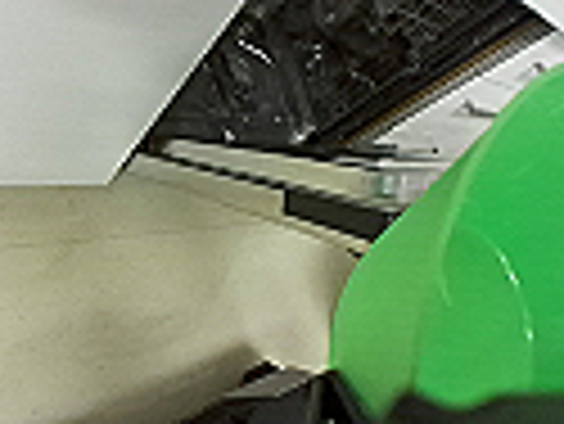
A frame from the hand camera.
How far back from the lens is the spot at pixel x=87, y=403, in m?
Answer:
It's 0.821 m away.
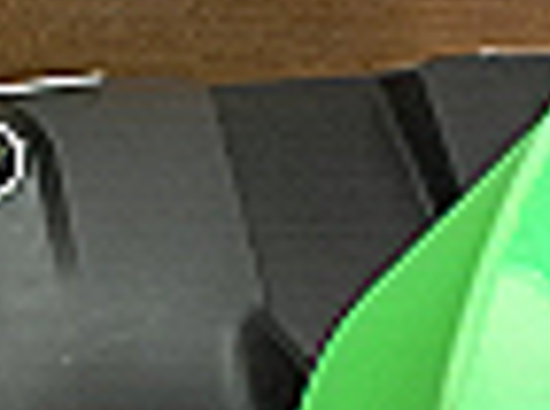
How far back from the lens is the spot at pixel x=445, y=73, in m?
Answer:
It's 0.631 m away.
